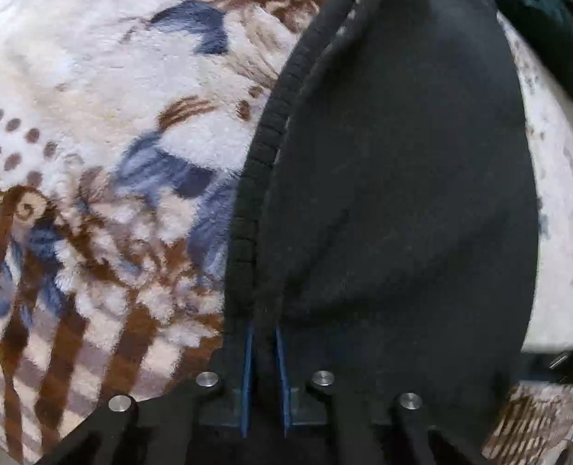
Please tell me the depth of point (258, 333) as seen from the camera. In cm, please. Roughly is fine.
approximately 11 centimeters

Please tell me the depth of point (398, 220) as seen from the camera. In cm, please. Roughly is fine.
approximately 12 centimeters

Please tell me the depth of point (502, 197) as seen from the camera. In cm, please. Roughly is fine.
approximately 13 centimeters

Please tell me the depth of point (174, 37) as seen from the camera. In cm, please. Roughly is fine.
approximately 11 centimeters

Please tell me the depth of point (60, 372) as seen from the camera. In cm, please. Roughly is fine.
approximately 8 centimeters

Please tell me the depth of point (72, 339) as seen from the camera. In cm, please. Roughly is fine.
approximately 8 centimeters

